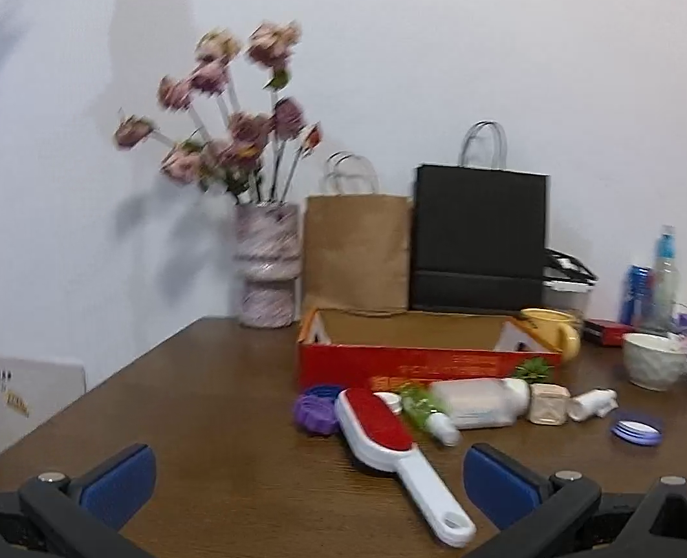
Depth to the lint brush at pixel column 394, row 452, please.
0.382 metres.
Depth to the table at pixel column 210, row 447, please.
0.432 metres.
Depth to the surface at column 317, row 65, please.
0.946 metres.
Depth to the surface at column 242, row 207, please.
0.882 metres.
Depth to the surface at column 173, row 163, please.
0.771 metres.
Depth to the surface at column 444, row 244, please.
0.873 metres.
